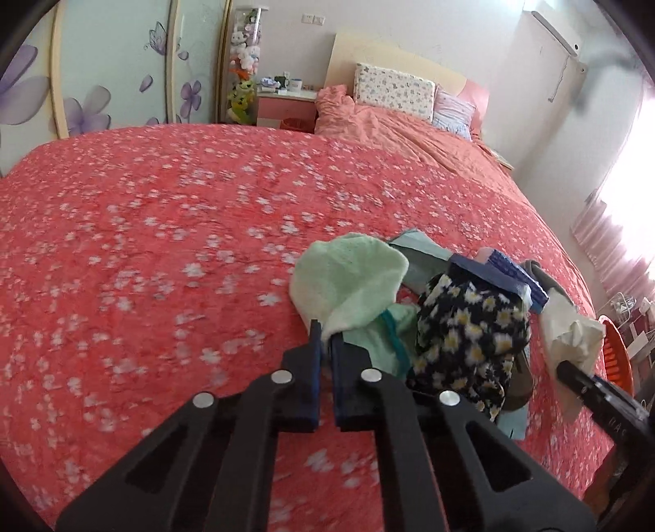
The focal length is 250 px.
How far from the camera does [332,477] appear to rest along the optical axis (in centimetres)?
9.0

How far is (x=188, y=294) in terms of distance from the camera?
0.446 ft

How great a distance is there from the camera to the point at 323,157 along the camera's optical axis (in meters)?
0.282

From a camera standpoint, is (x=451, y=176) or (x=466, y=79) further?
(x=466, y=79)

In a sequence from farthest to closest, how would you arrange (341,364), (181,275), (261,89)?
(261,89)
(181,275)
(341,364)

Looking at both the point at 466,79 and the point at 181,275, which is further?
the point at 466,79

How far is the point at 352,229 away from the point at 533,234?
34.8 cm

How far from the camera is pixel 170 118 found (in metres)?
1.036

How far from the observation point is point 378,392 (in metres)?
0.070

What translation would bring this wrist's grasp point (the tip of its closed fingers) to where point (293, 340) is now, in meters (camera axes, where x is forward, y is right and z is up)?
(0.004, -0.018, -0.005)

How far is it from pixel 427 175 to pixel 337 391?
13.07 inches

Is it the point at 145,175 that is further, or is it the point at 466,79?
the point at 466,79

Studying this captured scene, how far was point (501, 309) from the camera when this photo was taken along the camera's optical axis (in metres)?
0.102

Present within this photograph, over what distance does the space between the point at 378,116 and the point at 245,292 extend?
1591mm

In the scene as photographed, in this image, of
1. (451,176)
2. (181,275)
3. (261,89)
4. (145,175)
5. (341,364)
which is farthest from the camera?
(261,89)

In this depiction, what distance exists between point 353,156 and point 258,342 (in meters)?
0.262

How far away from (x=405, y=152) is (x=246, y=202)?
1.068m

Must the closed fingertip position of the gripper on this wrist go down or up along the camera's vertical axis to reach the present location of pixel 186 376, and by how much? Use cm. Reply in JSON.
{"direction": "down", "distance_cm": 2.1}

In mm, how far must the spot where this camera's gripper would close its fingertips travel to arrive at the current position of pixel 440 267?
94

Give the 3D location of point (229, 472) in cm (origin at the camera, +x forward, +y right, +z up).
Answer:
(3.9, -2.1, -4.6)

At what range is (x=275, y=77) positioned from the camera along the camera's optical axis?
1470 millimetres

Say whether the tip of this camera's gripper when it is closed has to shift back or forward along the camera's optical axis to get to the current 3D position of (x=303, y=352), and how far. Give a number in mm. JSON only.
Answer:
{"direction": "back", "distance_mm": 40}

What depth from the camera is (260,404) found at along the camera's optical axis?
63 millimetres

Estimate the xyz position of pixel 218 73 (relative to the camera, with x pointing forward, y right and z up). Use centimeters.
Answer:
(140.2, -84.3, 152.4)

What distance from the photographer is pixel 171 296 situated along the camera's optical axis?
132mm

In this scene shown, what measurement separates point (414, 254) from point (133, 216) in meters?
0.228

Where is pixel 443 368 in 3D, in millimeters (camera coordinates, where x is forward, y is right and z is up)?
(106, 57, -48)
